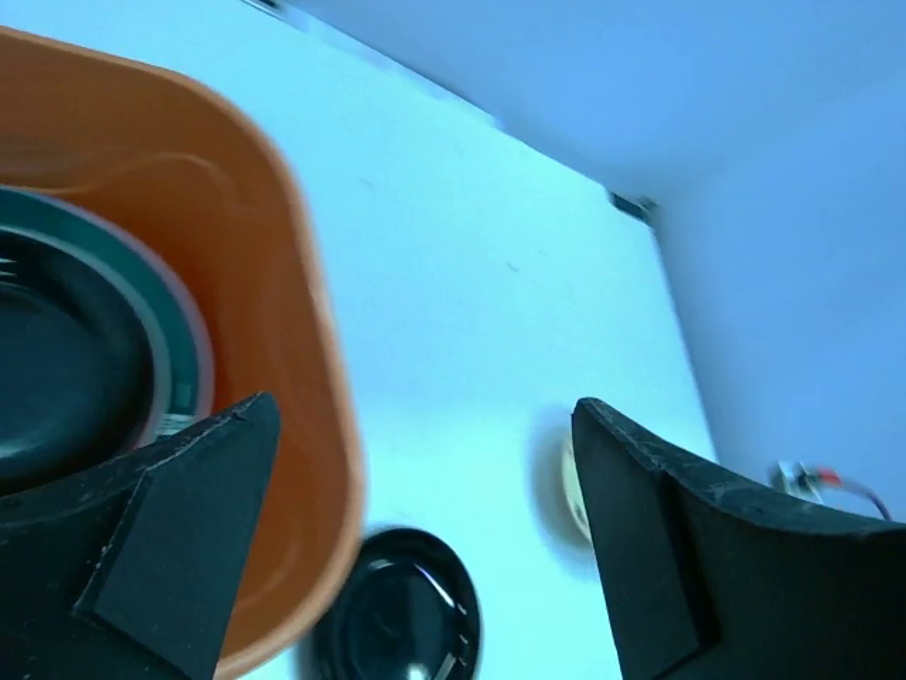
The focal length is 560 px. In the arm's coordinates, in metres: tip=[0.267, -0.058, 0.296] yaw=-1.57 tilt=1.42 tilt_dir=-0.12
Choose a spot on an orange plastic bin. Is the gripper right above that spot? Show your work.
Orange plastic bin: pixel (121, 138)
Where the gripper would land: (151, 538)
Error right in the image ~ -0.089 m
Error up in the image ~ 0.176 m
Image right, in the arm's axes = (cos(yaw), sin(yaw)) = (cos(-1.57), sin(-1.57)) = (0.001, -1.000)
Image up, in the arm's axes = (-sin(yaw), cos(yaw)) = (1.000, 0.001)
Move = error right * image right + error up * image up = -0.089 * (0.001, -1.000) + 0.176 * (1.000, 0.001) = (0.176, 0.089) m
Target = tip + move = (0.267, -0.058) + (0.176, 0.089) = (0.443, 0.031) m
Length of the move = sqrt(0.176**2 + 0.089**2) = 0.197 m
Lined up (within 0.02 m)? 0.197 >= 0.02, so no
